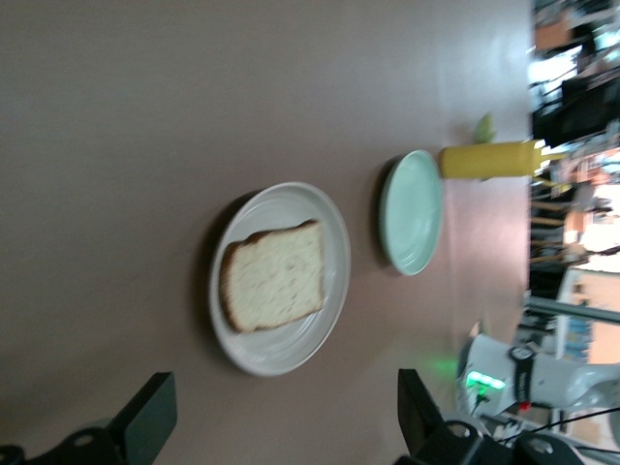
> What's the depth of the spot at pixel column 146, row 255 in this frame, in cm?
Around 29.7 cm.
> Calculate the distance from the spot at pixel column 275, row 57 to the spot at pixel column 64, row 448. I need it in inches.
Around 14.8 in.
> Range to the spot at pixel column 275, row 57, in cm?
Around 38.6 cm.
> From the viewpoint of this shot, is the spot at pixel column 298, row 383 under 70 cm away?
Yes.
